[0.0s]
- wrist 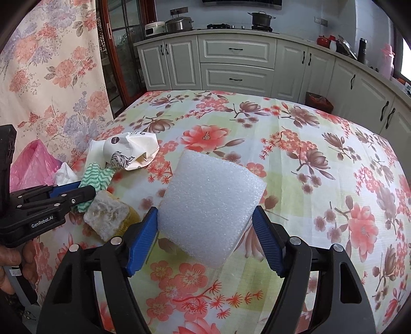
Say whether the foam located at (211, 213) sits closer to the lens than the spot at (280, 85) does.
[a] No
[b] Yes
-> [b]
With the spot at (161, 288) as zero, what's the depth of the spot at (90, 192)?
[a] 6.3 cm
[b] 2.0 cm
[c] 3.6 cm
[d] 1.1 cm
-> [c]
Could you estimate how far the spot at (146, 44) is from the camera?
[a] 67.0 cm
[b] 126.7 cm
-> [b]
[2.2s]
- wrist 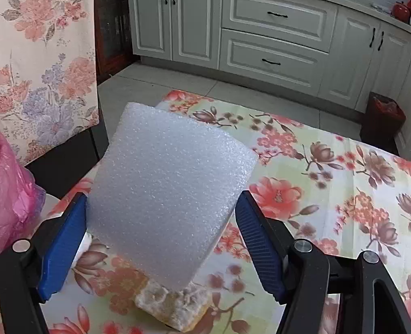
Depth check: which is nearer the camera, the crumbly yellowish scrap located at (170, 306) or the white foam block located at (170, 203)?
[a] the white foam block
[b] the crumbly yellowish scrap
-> [a]
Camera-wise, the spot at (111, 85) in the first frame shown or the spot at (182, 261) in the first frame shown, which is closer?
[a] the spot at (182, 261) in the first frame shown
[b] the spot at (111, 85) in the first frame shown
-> [a]
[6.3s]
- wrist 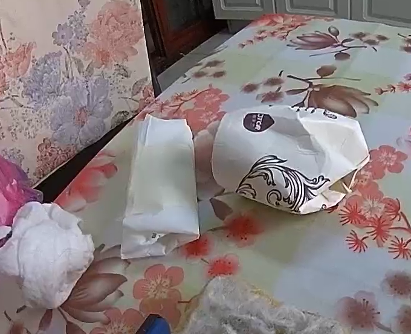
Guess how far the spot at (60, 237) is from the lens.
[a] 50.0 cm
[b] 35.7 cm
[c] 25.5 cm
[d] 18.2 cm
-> [d]
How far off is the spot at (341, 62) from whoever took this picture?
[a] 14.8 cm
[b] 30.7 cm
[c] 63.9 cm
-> [b]
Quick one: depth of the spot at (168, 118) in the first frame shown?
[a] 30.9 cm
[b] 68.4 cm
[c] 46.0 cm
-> [a]
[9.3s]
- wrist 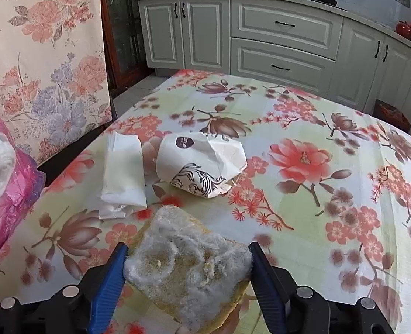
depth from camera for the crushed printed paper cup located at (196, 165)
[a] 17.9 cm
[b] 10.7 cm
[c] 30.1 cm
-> [a]
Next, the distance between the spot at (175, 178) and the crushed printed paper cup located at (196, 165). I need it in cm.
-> 2.0 cm
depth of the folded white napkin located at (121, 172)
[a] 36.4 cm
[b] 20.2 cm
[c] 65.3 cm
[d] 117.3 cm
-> [b]
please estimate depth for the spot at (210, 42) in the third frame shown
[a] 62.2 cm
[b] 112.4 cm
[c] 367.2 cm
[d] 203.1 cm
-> [d]
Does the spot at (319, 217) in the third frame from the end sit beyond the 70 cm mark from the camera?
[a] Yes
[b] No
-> [b]
